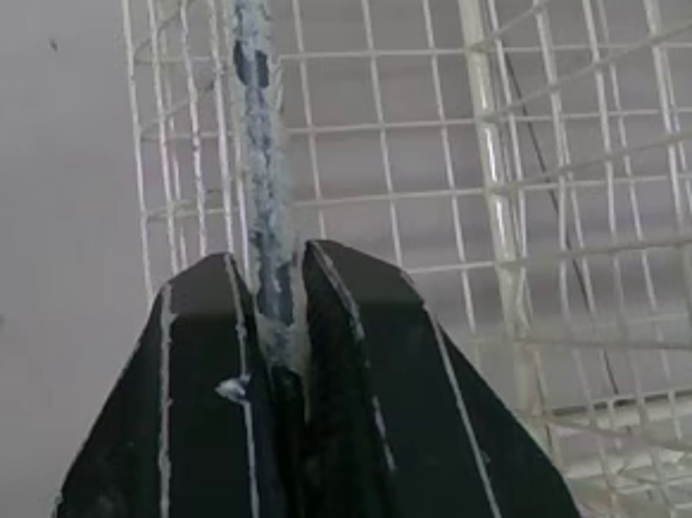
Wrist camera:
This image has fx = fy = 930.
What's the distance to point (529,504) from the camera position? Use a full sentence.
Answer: Point (529,504) appears at a camera distance of 6.6 cm.
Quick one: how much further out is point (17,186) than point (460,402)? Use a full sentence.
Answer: The depth gap between point (460,402) and the farther point (17,186) is 8.9 cm.
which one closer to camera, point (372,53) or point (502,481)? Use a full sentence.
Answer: Looking at point (372,53) and point (502,481), the camera sits closer to point (502,481).
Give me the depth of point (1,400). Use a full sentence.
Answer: The distance between the camera and point (1,400) comes out to 15.7 cm.
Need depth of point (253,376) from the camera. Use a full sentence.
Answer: Point (253,376) is at a depth of 6.9 cm.
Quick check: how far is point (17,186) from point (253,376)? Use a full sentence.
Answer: Taking depth into account, point (17,186) and point (253,376) are 10.7 cm apart.
